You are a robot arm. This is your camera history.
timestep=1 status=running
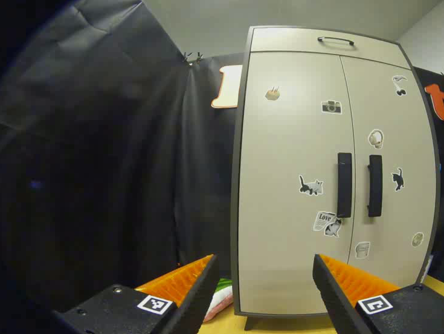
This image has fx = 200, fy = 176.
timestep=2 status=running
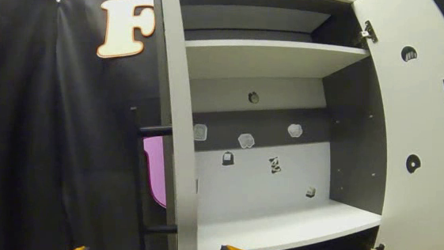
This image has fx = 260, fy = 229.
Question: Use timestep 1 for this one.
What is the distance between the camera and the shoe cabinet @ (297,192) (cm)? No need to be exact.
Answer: roughly 36 cm

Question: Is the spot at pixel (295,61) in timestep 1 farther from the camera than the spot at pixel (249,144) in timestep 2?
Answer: nope

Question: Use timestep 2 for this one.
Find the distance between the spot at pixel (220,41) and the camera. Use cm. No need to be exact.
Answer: roughly 45 cm

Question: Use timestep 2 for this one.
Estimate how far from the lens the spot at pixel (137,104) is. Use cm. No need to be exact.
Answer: roughly 83 cm

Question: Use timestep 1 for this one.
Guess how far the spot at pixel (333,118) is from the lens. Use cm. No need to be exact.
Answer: roughly 36 cm

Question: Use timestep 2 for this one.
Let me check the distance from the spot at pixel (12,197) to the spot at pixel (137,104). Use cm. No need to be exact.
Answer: roughly 53 cm

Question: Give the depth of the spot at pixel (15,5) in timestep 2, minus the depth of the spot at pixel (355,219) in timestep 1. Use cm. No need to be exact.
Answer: 17 cm

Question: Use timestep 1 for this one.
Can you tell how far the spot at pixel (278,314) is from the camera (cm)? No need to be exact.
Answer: roughly 34 cm

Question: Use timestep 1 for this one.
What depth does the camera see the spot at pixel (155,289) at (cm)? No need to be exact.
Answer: roughly 9 cm

